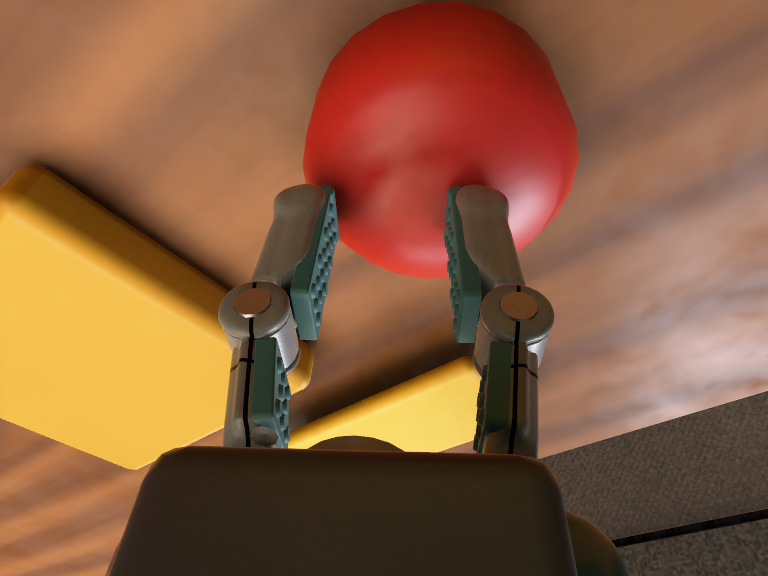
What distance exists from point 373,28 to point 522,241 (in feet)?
0.207

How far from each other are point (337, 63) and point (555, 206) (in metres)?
0.063

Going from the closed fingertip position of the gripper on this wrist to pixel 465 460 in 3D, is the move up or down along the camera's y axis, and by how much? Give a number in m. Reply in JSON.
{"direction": "down", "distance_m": 0.023}

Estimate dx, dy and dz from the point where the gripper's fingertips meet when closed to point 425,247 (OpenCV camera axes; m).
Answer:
(0.009, 0.000, 0.016)

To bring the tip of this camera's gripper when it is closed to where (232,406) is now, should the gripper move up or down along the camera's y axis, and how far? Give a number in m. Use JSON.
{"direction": "down", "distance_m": 0.029}

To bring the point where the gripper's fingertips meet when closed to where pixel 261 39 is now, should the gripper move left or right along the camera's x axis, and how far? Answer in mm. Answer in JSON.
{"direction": "left", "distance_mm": 32}

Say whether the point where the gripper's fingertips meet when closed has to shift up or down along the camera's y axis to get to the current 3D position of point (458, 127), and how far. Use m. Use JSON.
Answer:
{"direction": "up", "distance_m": 0.024}

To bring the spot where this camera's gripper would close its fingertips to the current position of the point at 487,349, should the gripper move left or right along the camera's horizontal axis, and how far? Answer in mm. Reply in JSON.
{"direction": "right", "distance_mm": 17}

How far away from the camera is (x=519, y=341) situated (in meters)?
0.091

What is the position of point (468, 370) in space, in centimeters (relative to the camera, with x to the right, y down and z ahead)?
(3.1, 3.1, 19.9)

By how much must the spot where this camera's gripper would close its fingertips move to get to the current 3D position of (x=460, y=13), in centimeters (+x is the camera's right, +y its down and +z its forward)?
(1.6, -5.1, 0.0)

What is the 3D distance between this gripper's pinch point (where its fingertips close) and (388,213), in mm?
11

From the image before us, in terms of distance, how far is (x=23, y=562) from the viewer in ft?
1.514

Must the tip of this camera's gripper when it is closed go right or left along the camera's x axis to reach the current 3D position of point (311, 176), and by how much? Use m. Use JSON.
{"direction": "left", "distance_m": 0.019}

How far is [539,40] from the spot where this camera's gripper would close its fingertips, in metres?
0.063

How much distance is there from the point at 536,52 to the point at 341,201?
0.057m

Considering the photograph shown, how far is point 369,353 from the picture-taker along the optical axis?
0.740 feet

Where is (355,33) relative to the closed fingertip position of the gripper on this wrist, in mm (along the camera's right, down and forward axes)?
(-8, -52, 11)

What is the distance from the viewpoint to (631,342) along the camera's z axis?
0.702ft

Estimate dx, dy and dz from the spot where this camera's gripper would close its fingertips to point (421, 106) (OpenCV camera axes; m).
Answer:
(0.006, -0.027, -0.008)
